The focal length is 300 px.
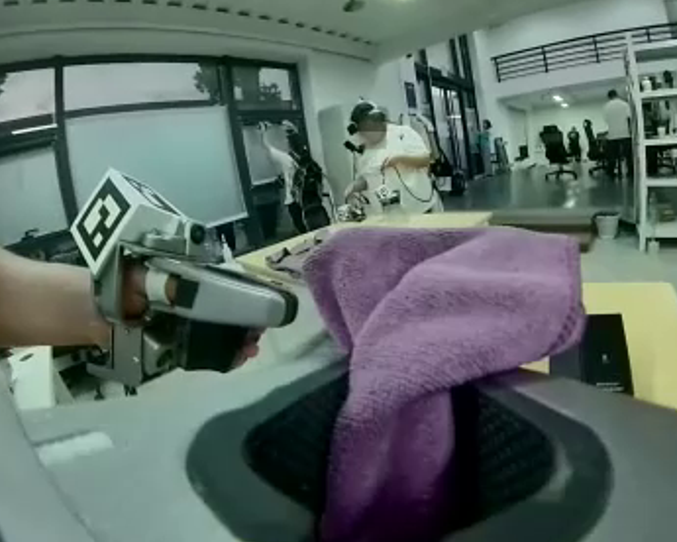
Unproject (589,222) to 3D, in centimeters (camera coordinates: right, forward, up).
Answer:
(249.7, 230.7, 39.7)

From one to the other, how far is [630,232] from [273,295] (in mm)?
3664

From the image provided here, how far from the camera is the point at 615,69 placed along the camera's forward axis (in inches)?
157.90

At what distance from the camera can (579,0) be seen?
1627 mm

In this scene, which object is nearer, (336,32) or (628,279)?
(628,279)

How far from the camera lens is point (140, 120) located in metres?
2.428

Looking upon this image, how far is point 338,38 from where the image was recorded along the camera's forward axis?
3125 millimetres

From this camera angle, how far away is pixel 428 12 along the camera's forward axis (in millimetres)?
2585

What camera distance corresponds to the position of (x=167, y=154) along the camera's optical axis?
2.663 meters

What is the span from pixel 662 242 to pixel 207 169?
4609mm

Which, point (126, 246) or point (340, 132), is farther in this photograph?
point (340, 132)

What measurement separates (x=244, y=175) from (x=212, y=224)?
0.623m

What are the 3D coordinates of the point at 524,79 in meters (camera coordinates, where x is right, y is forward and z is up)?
(4.622, 5.568, 4.789)

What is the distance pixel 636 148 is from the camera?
1.851 m

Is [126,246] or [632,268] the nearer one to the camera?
[126,246]

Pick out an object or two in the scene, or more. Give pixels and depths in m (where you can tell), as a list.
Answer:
- phone (603,352): 0.319 m
- cloth (430,328)

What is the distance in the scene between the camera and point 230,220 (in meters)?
3.194

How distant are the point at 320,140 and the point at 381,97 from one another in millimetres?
1428
